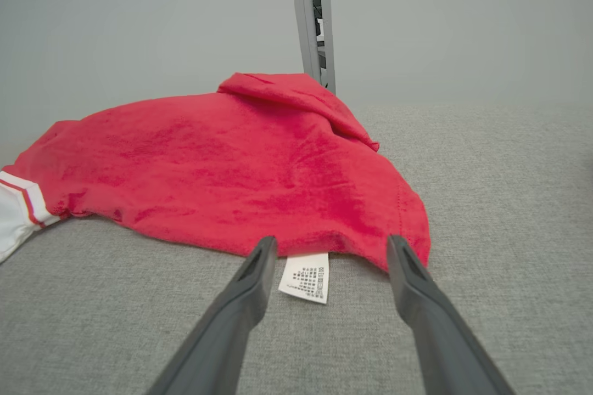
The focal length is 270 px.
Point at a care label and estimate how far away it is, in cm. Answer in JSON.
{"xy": [304, 277], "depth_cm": 14.6}
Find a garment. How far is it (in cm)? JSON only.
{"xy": [241, 163], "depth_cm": 21.1}
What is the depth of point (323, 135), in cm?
19.5
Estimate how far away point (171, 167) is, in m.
0.213
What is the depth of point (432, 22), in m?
0.520
